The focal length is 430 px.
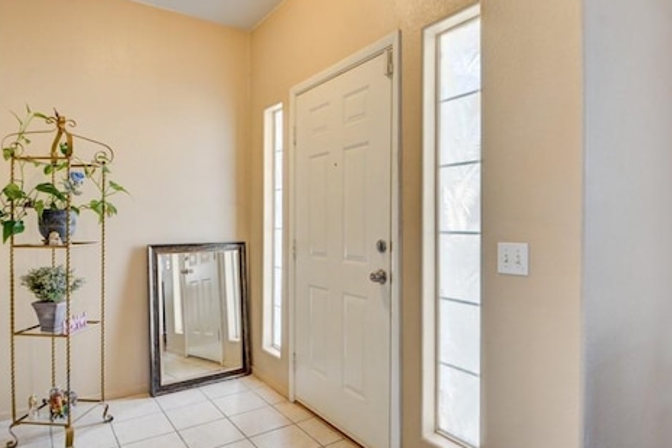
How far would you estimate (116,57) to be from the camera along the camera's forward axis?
2.93m

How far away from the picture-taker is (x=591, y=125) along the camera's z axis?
58.8 inches

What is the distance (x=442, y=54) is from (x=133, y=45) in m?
2.25

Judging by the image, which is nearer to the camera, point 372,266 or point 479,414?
point 479,414

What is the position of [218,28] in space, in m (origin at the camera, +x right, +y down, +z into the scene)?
(-0.95, -1.58, 3.36)

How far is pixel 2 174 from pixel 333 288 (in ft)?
7.04

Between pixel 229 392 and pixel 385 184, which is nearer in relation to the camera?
pixel 385 184

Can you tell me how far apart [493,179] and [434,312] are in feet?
2.25

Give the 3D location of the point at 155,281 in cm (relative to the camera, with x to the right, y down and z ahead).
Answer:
(-130, 40, 305)

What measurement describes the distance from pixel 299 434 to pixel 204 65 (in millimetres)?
2702

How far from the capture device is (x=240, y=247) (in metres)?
3.46

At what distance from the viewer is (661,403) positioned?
6.39 ft

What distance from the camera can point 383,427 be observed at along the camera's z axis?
2245mm

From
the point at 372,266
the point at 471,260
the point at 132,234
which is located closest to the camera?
the point at 471,260

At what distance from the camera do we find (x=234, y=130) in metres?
3.46

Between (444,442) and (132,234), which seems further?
(132,234)

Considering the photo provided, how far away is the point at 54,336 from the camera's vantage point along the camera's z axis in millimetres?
2388

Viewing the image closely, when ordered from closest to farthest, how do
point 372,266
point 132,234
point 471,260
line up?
1. point 471,260
2. point 372,266
3. point 132,234

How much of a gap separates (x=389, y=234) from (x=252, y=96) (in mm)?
1960

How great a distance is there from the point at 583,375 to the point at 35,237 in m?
2.99

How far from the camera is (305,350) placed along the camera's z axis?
2839 millimetres

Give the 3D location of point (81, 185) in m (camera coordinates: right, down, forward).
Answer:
(-1.70, -0.26, 2.78)

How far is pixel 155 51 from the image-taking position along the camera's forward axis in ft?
10.1
